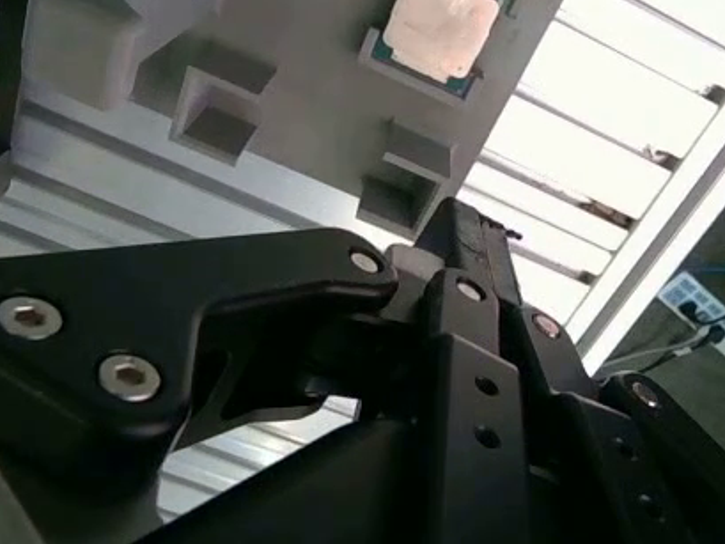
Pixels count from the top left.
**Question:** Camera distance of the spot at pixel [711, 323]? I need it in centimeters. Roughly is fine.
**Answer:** Looks like 131cm.

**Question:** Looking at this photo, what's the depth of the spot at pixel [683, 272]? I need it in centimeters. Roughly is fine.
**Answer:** The spot at pixel [683, 272] sits about 128cm away.

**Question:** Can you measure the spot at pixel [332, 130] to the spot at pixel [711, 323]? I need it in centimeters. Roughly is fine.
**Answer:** approx 119cm

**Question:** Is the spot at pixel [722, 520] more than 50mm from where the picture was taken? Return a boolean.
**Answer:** true

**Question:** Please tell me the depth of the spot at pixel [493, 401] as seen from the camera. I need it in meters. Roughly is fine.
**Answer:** Roughly 0.09m from the viewpoint.

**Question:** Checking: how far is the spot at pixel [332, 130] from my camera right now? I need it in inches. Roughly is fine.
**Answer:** It's roughly 14in from the lens.

